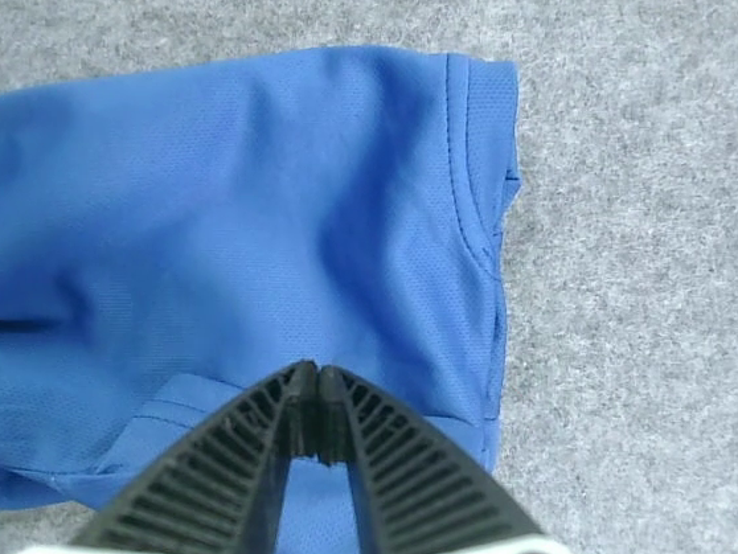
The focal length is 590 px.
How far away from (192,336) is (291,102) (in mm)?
84

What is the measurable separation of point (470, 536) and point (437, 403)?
10.6 cm

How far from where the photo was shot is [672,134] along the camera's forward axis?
21.7cm

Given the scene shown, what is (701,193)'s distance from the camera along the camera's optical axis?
0.214 m

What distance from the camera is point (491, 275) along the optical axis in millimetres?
189

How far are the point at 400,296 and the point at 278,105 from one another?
0.249 ft

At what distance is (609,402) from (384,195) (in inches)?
4.23

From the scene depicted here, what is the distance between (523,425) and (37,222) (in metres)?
0.172

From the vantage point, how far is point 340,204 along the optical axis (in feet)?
0.651

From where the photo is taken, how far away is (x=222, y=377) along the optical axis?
19.7 centimetres

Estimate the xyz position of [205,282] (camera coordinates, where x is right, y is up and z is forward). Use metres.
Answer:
(-0.053, -0.002, 0.198)

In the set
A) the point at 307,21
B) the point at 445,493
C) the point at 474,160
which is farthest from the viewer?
the point at 307,21

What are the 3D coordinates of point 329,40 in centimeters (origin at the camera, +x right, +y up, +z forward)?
(-1.5, 9.0, 22.6)

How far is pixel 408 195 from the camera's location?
188mm

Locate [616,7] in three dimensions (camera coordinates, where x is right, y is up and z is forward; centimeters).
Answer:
(9.4, 10.3, 22.3)

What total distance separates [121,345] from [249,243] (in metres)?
0.053

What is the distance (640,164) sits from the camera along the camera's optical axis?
216 mm

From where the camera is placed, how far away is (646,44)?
221 mm

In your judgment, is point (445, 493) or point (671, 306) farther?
point (671, 306)

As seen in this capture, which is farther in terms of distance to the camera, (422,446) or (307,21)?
(307,21)

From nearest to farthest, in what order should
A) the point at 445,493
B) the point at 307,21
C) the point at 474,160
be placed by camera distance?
the point at 445,493
the point at 474,160
the point at 307,21

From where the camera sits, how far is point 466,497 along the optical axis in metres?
0.089
